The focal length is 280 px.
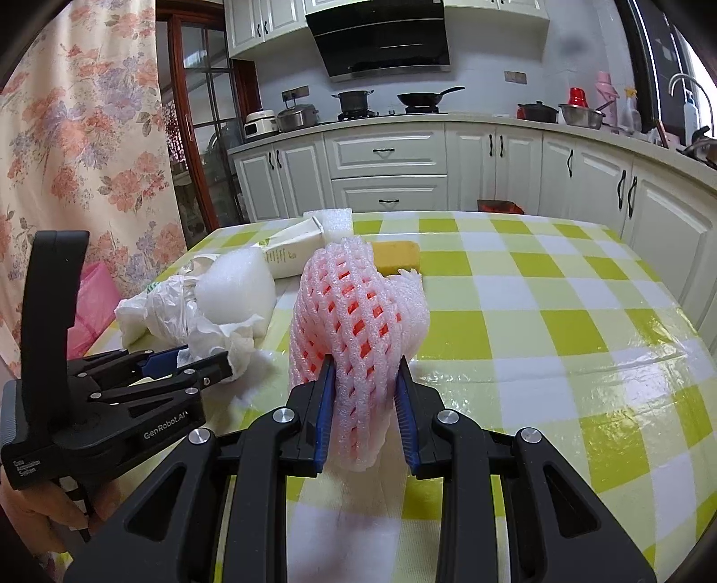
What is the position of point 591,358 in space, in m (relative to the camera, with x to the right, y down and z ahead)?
(0.187, 0.050, 0.161)

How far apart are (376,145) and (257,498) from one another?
67.96 inches

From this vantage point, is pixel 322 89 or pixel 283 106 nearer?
pixel 322 89

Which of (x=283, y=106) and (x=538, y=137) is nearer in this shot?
(x=538, y=137)

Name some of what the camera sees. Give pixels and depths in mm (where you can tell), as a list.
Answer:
- paper towel (224, 341): 181 mm
- pink foam fruit net (359, 314)

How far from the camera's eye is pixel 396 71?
1531mm

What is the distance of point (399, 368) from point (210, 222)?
2147mm

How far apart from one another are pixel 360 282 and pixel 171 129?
2200mm

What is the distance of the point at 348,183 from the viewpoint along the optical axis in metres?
1.677

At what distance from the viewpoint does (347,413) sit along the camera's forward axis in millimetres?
102

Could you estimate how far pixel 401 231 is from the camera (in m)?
0.385

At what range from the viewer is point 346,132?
147.7cm

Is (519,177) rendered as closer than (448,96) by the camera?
Yes

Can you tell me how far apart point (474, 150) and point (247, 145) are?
5.006ft

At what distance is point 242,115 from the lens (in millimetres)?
1881

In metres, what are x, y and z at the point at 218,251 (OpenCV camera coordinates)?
(-0.249, -0.079, 0.438)

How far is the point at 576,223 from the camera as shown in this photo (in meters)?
0.361

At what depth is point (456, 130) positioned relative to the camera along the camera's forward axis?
50.90 inches
